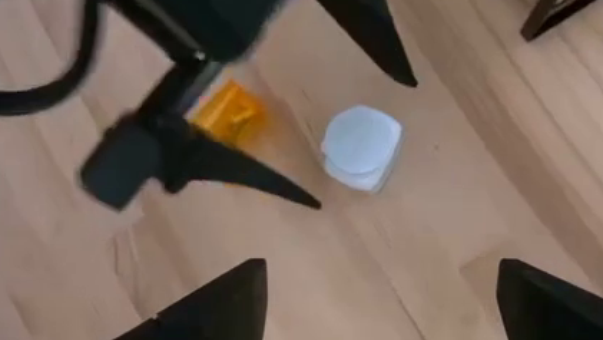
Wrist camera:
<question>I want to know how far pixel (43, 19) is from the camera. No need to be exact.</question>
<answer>It's roughly 17 in from the lens.</answer>
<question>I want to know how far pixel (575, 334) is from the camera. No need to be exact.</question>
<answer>It's roughly 3 in from the lens.</answer>
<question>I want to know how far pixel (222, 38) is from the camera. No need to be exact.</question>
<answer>It's roughly 6 in from the lens.</answer>
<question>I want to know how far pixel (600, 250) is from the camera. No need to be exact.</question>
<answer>It's roughly 12 in from the lens.</answer>
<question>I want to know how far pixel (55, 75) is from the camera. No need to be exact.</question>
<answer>It's roughly 17 in from the lens.</answer>
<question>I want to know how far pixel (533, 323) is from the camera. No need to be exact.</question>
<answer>It's roughly 3 in from the lens.</answer>
